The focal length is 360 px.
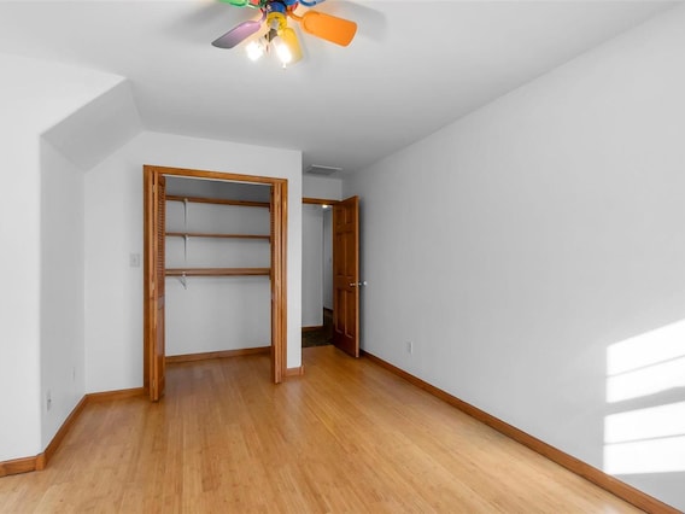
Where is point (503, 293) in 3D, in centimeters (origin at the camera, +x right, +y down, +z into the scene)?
(128, 29, 279)

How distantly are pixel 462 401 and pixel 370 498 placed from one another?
149 cm

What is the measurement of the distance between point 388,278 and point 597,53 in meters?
2.92

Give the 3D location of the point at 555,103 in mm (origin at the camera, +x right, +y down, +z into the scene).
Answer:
(1447, -1043, 2376)

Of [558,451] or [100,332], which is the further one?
[100,332]

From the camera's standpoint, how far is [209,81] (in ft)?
8.56

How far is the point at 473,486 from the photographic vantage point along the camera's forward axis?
2.10 metres

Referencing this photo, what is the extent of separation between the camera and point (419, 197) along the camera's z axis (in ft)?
12.7

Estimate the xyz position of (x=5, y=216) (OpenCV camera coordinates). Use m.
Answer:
(-2.11, -0.25, 2.32)

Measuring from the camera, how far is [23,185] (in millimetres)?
2360

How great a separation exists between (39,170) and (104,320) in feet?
5.44

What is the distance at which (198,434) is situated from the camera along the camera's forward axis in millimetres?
2779

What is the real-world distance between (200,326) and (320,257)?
294 cm

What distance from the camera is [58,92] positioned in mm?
2435

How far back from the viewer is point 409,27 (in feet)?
6.41

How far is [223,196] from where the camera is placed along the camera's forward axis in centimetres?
495

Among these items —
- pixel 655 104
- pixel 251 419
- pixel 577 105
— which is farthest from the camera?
pixel 251 419

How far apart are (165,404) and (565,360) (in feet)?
10.9

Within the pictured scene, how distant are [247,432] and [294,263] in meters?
1.90

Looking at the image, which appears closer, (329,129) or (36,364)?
(36,364)

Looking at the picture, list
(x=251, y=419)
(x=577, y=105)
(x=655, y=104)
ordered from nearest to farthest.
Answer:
(x=655, y=104) → (x=577, y=105) → (x=251, y=419)

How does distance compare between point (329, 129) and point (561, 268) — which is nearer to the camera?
point (561, 268)

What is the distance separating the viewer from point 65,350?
2.93m
